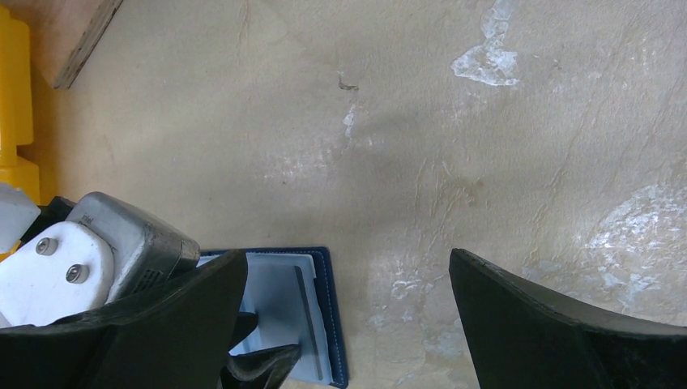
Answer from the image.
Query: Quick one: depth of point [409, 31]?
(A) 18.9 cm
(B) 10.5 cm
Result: A
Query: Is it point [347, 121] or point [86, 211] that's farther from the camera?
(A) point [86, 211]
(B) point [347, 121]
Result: B
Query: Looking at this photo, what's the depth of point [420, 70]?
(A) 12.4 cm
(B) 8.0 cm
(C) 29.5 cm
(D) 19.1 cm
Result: D
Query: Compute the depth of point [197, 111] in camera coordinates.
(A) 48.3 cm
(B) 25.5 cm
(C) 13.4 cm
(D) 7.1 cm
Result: B
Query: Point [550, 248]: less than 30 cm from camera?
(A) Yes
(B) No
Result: A
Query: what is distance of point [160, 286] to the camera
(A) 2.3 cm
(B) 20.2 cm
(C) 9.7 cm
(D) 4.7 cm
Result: C
